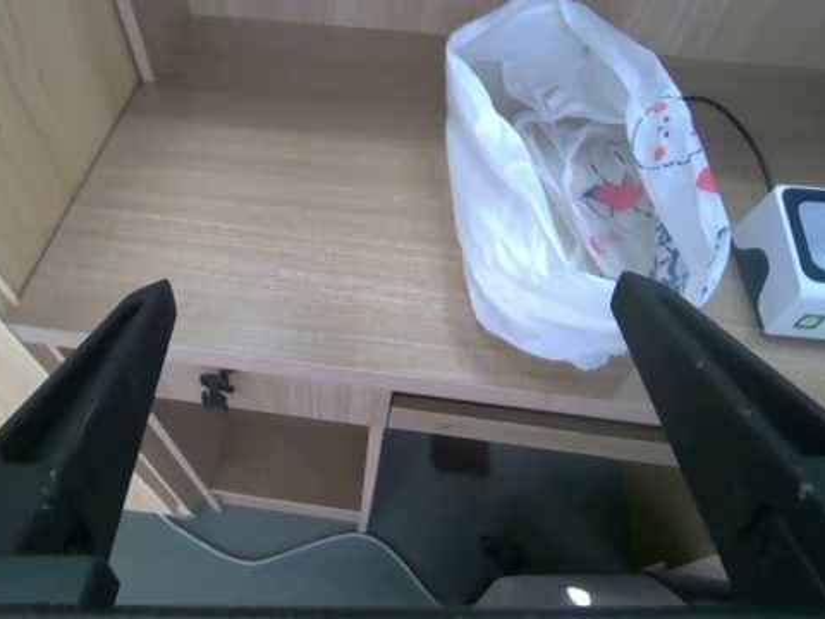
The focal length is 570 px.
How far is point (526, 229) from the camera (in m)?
0.385
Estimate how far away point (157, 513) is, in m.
1.023
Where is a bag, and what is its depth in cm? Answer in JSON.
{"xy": [580, 189], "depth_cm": 52.4}
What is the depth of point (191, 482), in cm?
95.1
